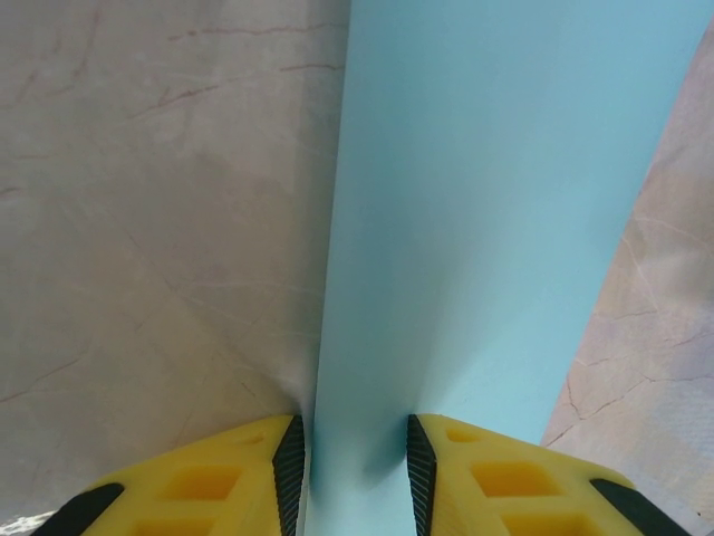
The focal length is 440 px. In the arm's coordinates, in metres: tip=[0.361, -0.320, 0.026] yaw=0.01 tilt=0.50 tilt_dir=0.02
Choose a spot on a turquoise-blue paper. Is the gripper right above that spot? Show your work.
Turquoise-blue paper: pixel (504, 120)
Where the gripper would land: (345, 423)
Error right in the image ≈ 0.033 m
Error up in the image ≈ 0.062 m
Image right, in the arm's axes = (cos(yaw), sin(yaw)) = (cos(0.01), sin(0.01)) = (1.000, 0.010)
Image up, in the arm's axes = (-sin(yaw), cos(yaw)) = (-0.010, 1.000)
Move = error right * image right + error up * image up = 0.033 * (1.000, 0.010) + 0.062 * (-0.010, 1.000) = (0.032, 0.062) m
New position = tip + move = (0.361, -0.320) + (0.032, 0.062) = (0.393, -0.258) m
Length of the move = sqrt(0.032^2 + 0.062^2) = 0.070 m
Lined up (within 0.02 m)? 0.070 >= 0.02, so no
